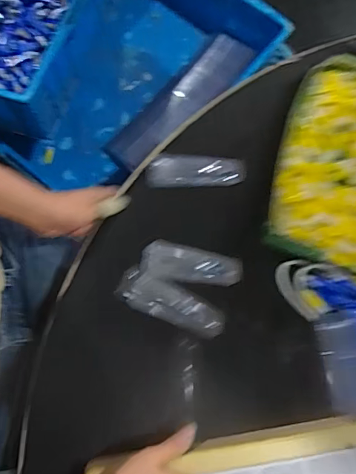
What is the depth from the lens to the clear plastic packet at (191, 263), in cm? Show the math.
Edge pixels: (142, 253), (241, 278)
Actual size across the line of sight ≈ 12.0 cm
Apparent size = √((241 - 142)² + (278 - 253)²) = 102 px
Focal length ≈ 430 px
Distance from the camera = focal length × actual size / apparent size = 430 × 12.0 / 102 = 50.6 cm
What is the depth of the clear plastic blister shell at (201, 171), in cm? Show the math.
Edge pixels: (145, 170), (245, 170)
Actual size across the line of sight ≈ 12.3 cm
Apparent size = 245 - 145 = 100 px
Distance from the camera = focal length × actual size / apparent size = 430 × 12.3 / 100 = 52.9 cm
